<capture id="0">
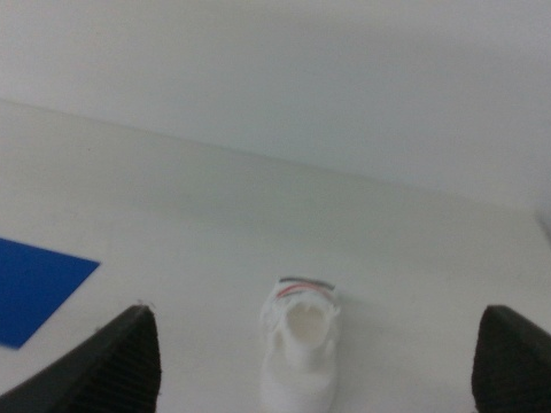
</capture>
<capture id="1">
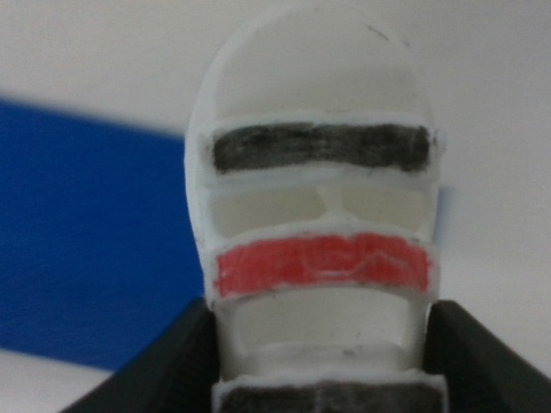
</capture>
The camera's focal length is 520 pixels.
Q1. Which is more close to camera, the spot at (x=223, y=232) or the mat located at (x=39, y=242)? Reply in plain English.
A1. Between the spot at (x=223, y=232) and the mat located at (x=39, y=242), the lens is nearest to the spot at (x=223, y=232).

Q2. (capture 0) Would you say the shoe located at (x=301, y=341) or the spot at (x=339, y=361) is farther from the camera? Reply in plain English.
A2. Comparing the shoe located at (x=301, y=341) with the spot at (x=339, y=361), the object at greater depth is the spot at (x=339, y=361).

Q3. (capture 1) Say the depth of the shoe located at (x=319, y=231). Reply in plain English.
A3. The camera is separated from the shoe located at (x=319, y=231) by 3.6 inches.

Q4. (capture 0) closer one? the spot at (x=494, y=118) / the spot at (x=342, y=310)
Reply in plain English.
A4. Of the spot at (x=494, y=118) and the spot at (x=342, y=310), the lower depth value goes to the spot at (x=342, y=310).

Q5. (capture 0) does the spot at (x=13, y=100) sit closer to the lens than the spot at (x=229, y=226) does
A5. No.

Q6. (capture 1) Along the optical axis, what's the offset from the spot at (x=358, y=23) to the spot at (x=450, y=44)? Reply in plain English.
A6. The distance from the camera to the spot at (x=450, y=44) exceeds that to the spot at (x=358, y=23) by 3.5 inches.

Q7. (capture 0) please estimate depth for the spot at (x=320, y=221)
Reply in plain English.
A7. The spot at (x=320, y=221) appears at a camera distance of 21.0 inches.

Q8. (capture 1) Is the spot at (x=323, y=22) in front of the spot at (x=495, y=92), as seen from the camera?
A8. Yes.

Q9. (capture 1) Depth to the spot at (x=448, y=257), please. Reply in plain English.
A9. The spot at (x=448, y=257) appears at a camera distance of 7.9 inches.

